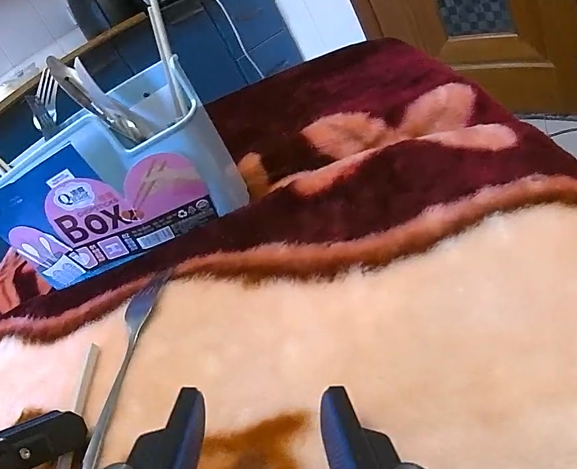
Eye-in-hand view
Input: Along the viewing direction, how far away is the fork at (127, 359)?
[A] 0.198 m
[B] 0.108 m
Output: [A] 0.198 m
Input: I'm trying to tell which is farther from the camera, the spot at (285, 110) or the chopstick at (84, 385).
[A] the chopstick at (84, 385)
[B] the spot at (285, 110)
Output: [B] the spot at (285, 110)
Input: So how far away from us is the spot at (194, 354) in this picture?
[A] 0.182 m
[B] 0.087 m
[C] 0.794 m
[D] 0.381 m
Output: [A] 0.182 m
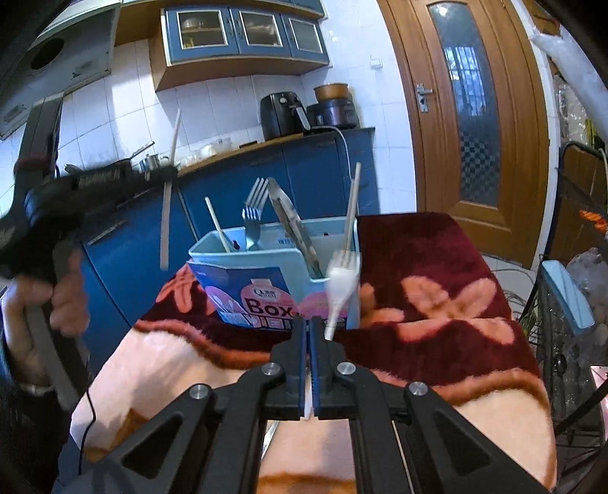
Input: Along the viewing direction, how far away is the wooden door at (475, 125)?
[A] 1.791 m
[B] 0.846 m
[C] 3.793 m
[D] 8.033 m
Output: [B] 0.846 m
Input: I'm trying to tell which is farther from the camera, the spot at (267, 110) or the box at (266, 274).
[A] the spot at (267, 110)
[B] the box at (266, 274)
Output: [A] the spot at (267, 110)
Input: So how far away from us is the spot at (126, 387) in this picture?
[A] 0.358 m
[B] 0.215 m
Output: [B] 0.215 m
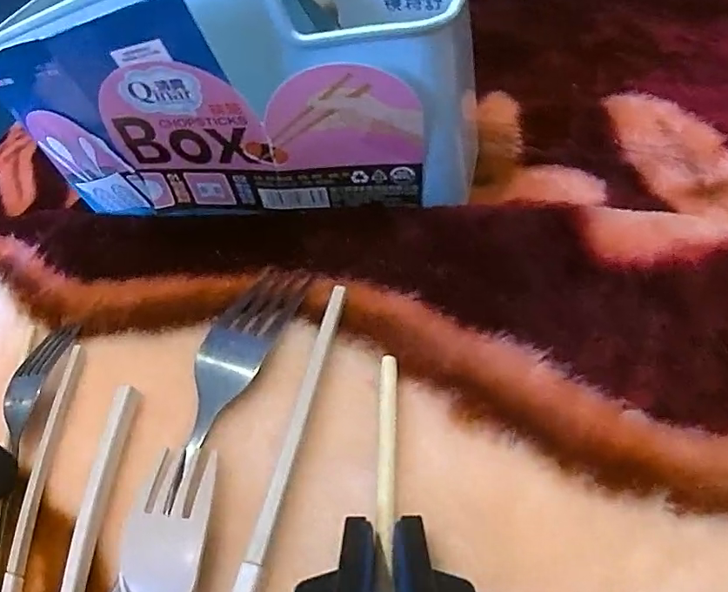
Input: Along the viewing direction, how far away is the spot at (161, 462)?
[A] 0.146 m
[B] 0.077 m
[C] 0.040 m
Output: [A] 0.146 m
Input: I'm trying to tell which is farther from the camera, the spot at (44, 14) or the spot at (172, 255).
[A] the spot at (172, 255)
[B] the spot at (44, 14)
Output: [A] the spot at (172, 255)
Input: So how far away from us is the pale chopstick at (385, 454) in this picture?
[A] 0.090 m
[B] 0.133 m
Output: [B] 0.133 m
